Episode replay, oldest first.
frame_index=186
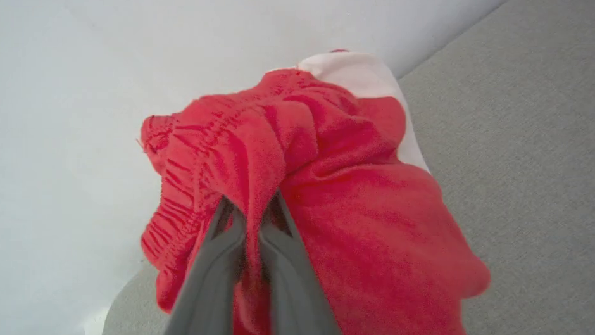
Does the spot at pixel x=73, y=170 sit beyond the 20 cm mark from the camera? yes
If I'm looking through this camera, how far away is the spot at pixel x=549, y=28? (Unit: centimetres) ~38.0 cm
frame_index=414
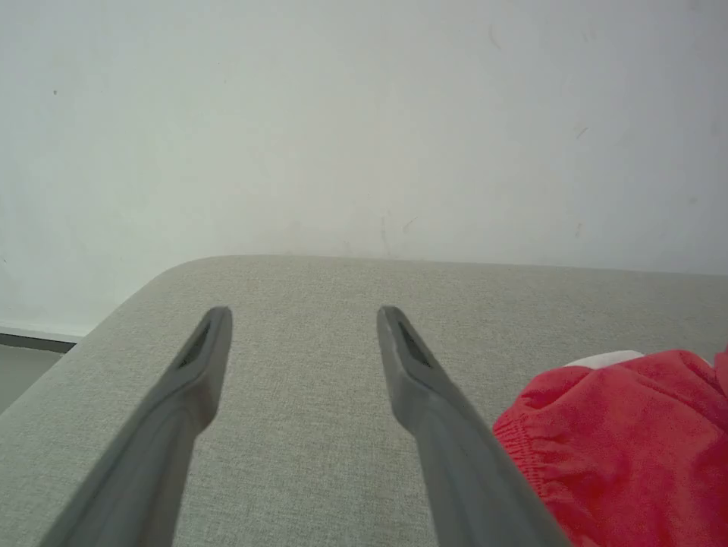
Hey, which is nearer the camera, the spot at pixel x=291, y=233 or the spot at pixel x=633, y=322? the spot at pixel x=633, y=322
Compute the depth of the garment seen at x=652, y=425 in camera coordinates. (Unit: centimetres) ~19.3 cm
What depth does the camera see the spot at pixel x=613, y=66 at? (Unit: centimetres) ~45.6 cm
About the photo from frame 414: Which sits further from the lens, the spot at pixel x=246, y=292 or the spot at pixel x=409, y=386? the spot at pixel x=246, y=292
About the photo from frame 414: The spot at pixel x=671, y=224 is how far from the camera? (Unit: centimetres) ~52.6 cm
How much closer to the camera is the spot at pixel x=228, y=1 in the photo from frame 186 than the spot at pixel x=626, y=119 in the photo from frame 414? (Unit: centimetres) 16.6 cm
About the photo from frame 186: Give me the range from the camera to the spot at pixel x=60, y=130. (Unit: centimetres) ~31.9 cm
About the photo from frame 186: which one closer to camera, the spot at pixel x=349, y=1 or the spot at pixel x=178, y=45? the spot at pixel x=178, y=45
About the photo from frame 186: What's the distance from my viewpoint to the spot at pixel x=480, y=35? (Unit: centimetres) ~40.4 cm
